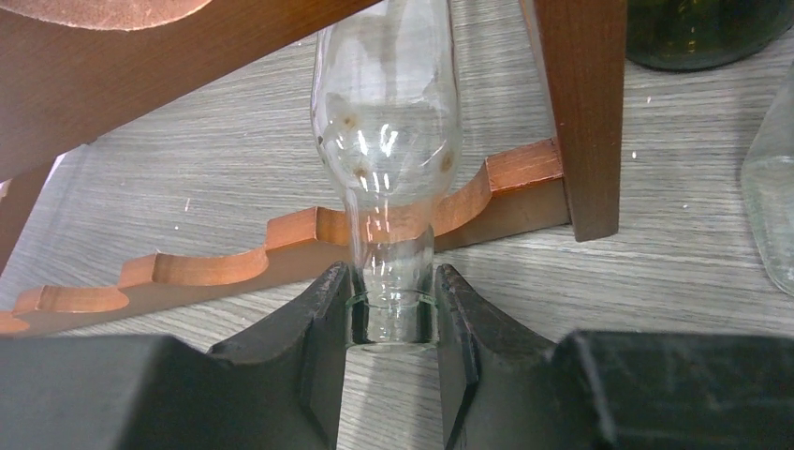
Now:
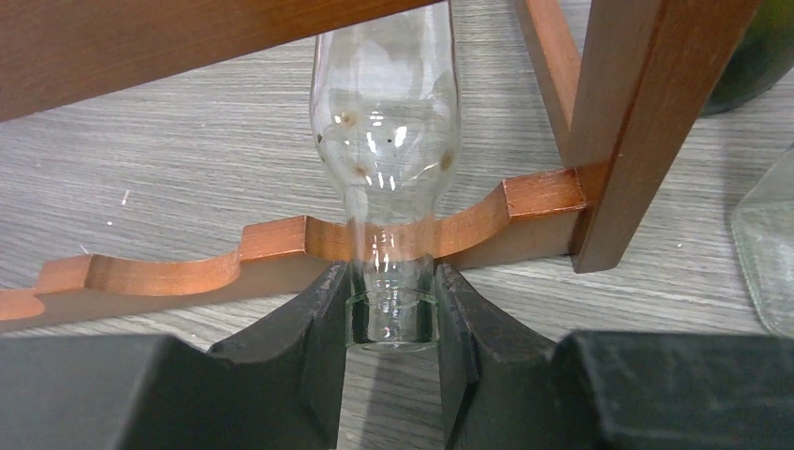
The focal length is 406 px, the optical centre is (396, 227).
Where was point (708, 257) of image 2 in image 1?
[716, 216]
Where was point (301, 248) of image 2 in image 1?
[313, 236]
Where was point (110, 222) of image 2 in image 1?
[176, 227]
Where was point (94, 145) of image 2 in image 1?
[162, 162]
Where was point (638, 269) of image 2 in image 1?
[640, 233]
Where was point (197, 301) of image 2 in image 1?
[244, 289]
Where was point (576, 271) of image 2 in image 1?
[577, 240]
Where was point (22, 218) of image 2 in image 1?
[113, 229]
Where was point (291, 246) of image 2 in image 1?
[305, 234]
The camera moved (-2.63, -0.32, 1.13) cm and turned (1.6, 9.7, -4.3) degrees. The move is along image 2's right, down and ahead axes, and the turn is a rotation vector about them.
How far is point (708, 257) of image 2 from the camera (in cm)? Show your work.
In image 1: (716, 216)
Lens distortion: small
Corrected for the turn = (716, 216) rotated by (-1.6, -9.7, 4.3) degrees = (617, 247)
Parallax in x = 617 - 708 = -91 px
Pixels from centre = 617 - 396 = 221 px
Depth = (focal length * move right - pixels from centre * move ahead) / parallax = (406 * (-2.63) - 221 * 1.13) / (-91) = (-1067.78 - 249.73) / (-91) = -1317.51 / (-91) = 14.5 cm
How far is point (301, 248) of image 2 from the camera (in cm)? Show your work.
In image 1: (313, 236)
Lens distortion: small
Corrected for the turn = (313, 236) rotated by (-1.6, -9.7, 4.3) degrees = (237, 239)
Parallax in x = 237 - 301 = -64 px
Pixels from centre = 237 - 396 = -159 px
Depth = (focal length * move right - pixels from centre * move ahead) / parallax = (406 * (-2.63) - (-159) * 1.13) / (-64) = (-1067.78 - (-179.67)) / (-64) = -888.11 / (-64) = 13.9 cm
